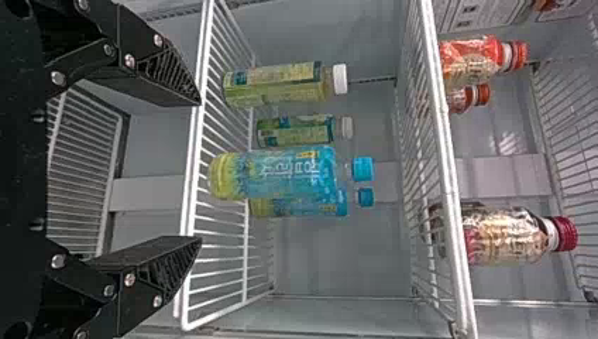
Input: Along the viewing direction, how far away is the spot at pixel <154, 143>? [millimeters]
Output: The spot at pixel <154, 143> has a depth from the camera of 828 millimeters.
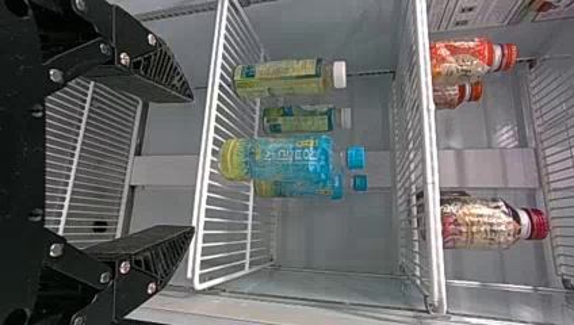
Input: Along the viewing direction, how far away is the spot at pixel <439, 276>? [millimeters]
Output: The spot at pixel <439, 276> has a depth from the camera of 297 millimeters.
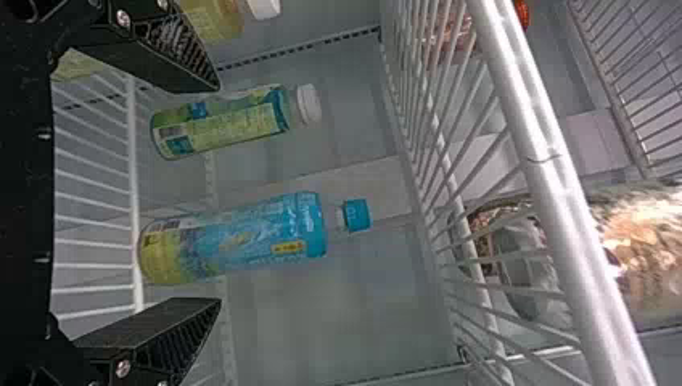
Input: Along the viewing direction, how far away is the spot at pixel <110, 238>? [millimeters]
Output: The spot at pixel <110, 238> has a depth from the camera of 478 millimeters.
